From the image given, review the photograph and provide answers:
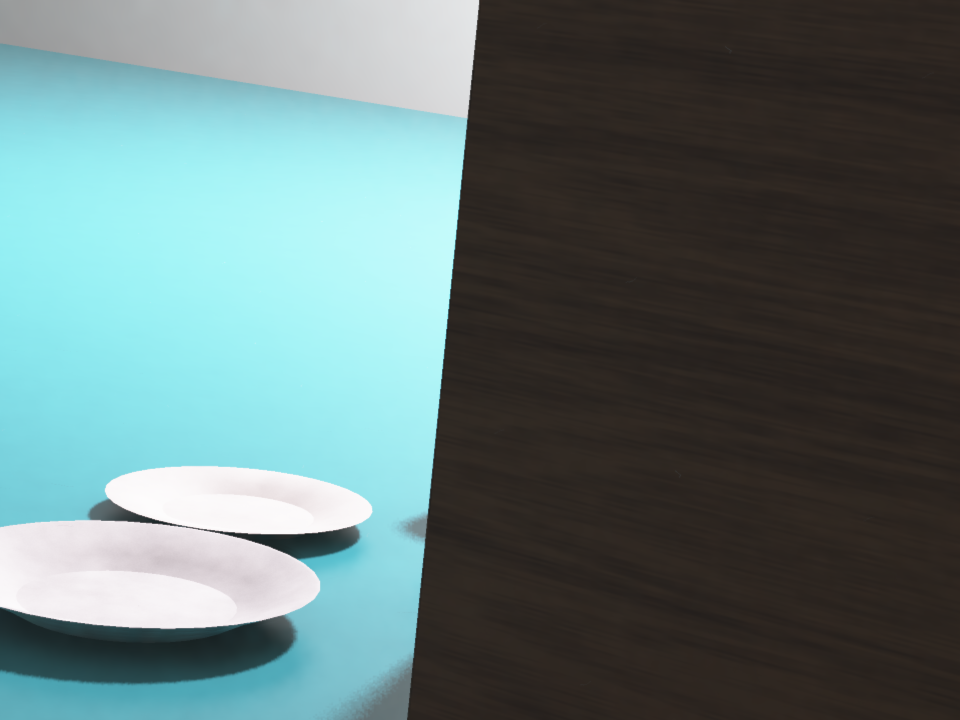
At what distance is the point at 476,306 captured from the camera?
1.18 meters

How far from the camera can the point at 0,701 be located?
1319 millimetres

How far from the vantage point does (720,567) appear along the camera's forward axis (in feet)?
3.66

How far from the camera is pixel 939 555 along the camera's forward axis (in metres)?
1.05

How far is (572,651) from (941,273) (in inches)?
10.35

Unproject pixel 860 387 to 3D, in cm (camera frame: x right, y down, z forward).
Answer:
(16.7, 1.2, 106.8)

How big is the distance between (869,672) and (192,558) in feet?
2.06

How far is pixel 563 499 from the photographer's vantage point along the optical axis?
3.801ft

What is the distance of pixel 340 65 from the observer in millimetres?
5653

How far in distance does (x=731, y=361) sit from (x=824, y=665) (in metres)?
0.14

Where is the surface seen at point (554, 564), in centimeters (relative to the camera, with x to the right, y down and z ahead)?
(3.6, 9.8, 116.5)

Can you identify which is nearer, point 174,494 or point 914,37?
point 914,37

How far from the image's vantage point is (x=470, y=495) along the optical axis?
1188mm

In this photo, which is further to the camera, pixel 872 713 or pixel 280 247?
pixel 280 247

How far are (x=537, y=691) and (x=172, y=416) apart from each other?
0.95 m

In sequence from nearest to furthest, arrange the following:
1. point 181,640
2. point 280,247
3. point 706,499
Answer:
point 706,499, point 181,640, point 280,247

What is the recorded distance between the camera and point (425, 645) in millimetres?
1211
